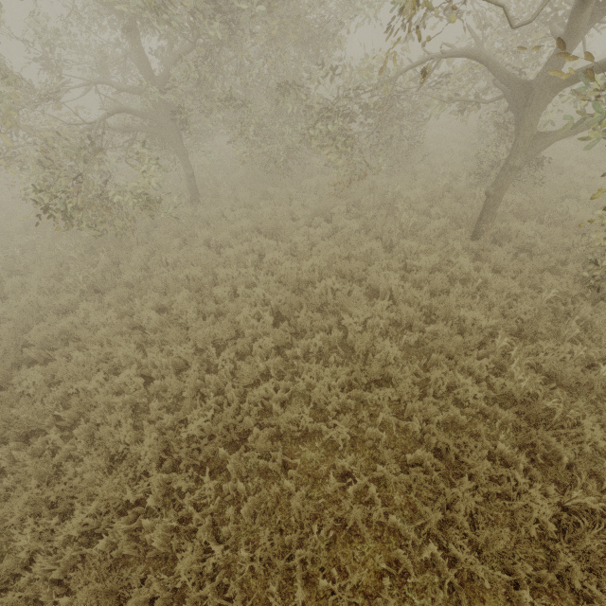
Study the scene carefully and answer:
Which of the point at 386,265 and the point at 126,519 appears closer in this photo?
the point at 126,519

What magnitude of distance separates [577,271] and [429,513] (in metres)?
6.57

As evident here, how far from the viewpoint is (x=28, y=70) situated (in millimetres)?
29297

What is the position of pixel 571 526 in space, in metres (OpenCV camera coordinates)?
(3.28, 2.74, 3.70)

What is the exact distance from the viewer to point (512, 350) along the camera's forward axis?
5.52m

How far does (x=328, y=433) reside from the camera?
5277 millimetres

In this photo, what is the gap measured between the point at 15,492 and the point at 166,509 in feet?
8.84

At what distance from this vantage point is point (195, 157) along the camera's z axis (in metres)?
14.3

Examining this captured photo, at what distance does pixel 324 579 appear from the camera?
3.78 metres

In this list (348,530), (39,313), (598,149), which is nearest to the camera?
(348,530)

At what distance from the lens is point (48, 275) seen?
909cm

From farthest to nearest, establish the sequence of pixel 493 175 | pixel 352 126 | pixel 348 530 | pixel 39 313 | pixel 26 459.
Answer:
pixel 352 126 → pixel 493 175 → pixel 39 313 → pixel 26 459 → pixel 348 530

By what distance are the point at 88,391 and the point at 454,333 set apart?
771 centimetres

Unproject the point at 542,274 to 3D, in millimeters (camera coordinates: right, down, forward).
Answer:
(5795, -700, 7344)

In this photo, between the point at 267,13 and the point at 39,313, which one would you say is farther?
the point at 39,313

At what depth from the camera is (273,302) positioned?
24.2 ft

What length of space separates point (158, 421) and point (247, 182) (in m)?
10.2

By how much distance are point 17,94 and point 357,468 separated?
10283mm

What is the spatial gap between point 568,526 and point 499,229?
7060mm

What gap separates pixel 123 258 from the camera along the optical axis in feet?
31.6

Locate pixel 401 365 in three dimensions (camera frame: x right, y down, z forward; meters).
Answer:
(2.00, 1.27, 6.13)

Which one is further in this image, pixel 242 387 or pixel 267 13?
pixel 267 13

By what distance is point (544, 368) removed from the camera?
18.1 feet
